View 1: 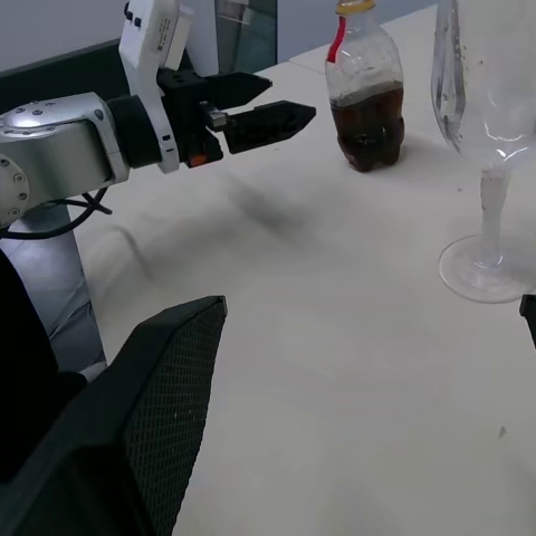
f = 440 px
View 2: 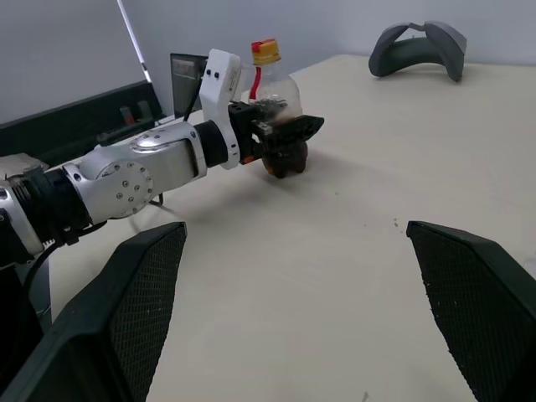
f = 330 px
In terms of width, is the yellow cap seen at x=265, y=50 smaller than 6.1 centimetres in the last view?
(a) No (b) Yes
b
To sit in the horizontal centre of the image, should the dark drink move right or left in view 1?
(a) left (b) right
a
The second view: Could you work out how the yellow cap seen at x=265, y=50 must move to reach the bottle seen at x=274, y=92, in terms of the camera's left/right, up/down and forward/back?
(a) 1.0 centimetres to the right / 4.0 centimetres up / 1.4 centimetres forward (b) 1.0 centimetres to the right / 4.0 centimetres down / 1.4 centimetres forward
b
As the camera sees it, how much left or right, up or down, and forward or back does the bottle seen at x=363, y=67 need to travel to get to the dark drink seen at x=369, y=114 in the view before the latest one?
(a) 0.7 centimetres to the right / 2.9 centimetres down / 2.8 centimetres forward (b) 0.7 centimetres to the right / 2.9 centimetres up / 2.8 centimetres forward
a
